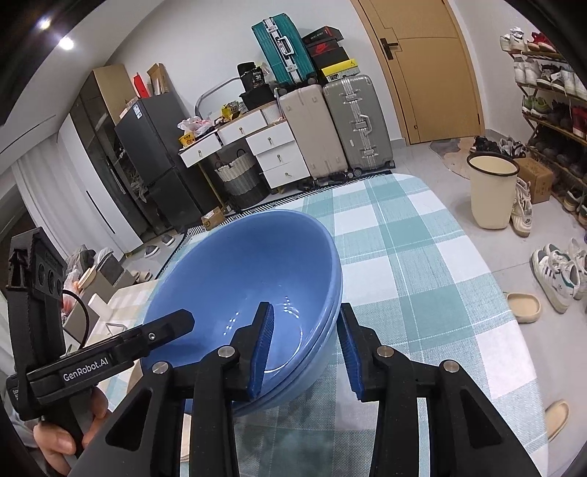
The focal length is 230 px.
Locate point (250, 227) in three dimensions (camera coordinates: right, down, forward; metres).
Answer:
(-0.050, -0.024, 0.207)

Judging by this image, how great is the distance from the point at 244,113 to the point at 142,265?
7.067ft

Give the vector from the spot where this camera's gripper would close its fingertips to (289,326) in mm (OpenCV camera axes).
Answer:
(-13, 25, 54)

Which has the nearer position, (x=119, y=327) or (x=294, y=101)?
(x=119, y=327)

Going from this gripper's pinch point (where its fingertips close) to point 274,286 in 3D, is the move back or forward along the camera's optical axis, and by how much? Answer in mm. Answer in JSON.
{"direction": "forward", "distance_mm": 78}

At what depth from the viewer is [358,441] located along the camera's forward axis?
6.42 inches

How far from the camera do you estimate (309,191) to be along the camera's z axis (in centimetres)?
191.4

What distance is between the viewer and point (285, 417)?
0.682ft

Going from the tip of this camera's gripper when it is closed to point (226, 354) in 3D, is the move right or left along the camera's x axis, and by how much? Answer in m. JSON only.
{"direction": "left", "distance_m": 0.029}

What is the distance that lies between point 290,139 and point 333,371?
70.92 inches

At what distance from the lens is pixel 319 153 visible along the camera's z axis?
1.72m

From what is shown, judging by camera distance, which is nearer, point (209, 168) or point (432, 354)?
point (432, 354)

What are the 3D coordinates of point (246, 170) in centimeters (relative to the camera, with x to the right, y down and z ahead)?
(-54.2, -77.9, 197.9)

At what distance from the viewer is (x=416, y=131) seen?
192.0 cm

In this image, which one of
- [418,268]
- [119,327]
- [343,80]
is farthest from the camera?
[343,80]

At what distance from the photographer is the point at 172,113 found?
1759 mm

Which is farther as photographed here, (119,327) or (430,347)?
(119,327)

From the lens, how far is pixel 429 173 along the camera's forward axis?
1.45m

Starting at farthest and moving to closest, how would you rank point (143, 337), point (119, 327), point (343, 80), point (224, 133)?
1. point (224, 133)
2. point (343, 80)
3. point (119, 327)
4. point (143, 337)

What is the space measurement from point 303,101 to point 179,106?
5.012 ft

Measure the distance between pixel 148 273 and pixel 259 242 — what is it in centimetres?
240.3

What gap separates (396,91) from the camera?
167.5cm

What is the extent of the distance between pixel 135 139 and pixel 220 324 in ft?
8.34

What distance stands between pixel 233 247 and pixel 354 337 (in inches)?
6.30

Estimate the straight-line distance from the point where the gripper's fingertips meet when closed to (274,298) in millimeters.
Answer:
79

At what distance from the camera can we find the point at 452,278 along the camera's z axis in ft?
0.84

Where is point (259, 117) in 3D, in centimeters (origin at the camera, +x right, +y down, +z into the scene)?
(-36.1, -109.9, 156.0)
